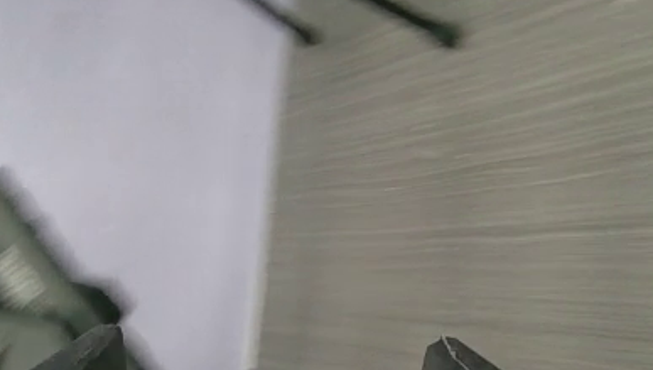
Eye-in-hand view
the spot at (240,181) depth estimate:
0.852 m.
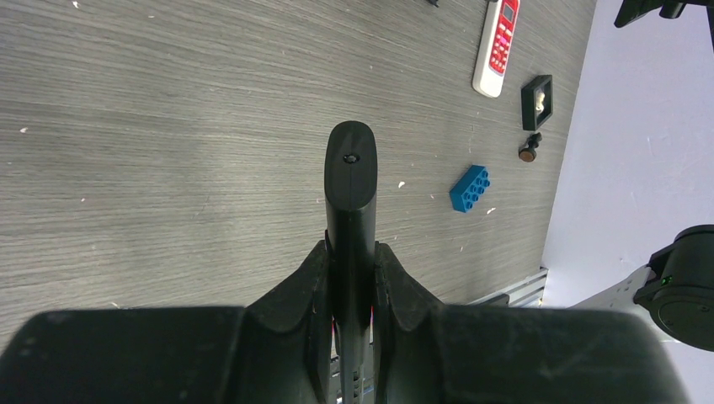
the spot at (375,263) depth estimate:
0.115 m.
